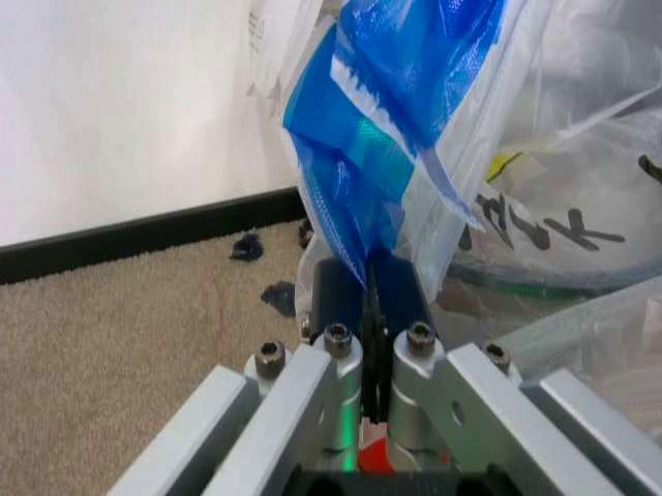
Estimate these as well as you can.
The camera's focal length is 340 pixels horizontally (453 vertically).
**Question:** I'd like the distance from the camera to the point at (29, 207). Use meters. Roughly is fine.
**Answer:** That's 0.48m.

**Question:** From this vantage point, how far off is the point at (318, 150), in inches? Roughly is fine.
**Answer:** That's 4in.

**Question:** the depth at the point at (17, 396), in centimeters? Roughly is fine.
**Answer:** Looks like 41cm.

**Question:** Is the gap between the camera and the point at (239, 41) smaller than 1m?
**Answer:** Yes

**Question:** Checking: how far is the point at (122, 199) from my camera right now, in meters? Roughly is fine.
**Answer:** I'd estimate 0.52m.

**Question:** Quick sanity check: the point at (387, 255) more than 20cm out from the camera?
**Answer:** No

